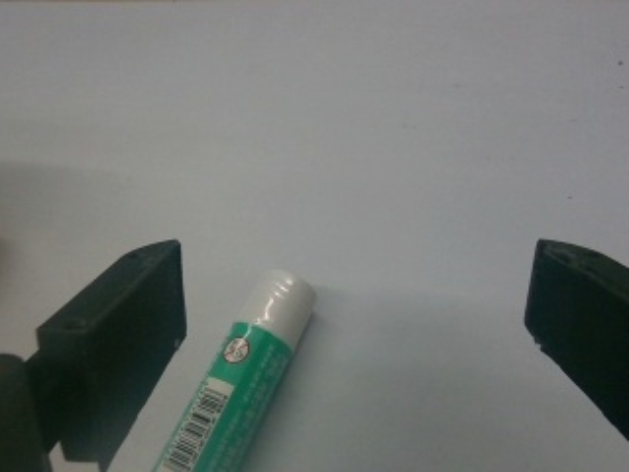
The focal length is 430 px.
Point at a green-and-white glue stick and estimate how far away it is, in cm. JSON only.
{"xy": [207, 445], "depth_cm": 13.3}
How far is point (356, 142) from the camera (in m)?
0.245
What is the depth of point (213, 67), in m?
0.315
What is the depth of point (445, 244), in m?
0.195
